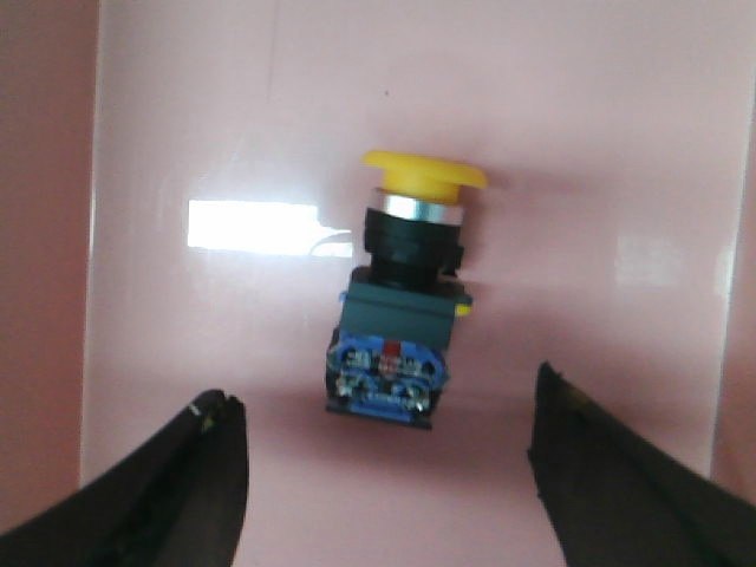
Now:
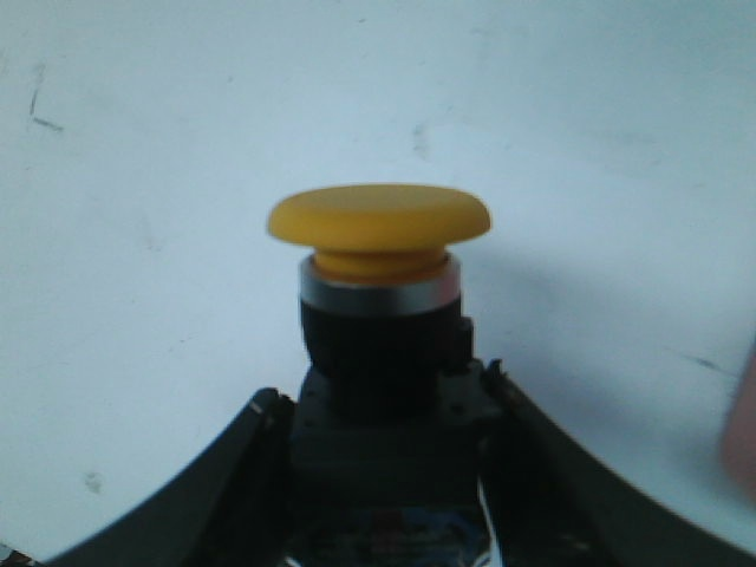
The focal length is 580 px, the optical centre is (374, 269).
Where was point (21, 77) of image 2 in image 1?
out of view
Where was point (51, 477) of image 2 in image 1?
out of view
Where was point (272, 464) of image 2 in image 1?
on the gripper
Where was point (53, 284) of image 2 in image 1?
out of view
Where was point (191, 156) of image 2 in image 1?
out of view
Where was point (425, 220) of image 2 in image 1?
moved
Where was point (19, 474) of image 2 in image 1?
out of view
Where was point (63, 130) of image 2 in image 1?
out of view
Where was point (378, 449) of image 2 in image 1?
moved
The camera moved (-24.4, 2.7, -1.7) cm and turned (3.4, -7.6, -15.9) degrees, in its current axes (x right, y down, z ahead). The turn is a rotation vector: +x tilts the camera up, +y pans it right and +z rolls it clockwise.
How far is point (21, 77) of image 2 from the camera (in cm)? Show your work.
Match in image 1: out of view, so can't triangulate
Depth by eye ≈ 28.1 cm
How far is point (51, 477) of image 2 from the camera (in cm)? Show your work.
Match in image 1: out of view, so can't triangulate
Depth by eye ≈ 28.0 cm
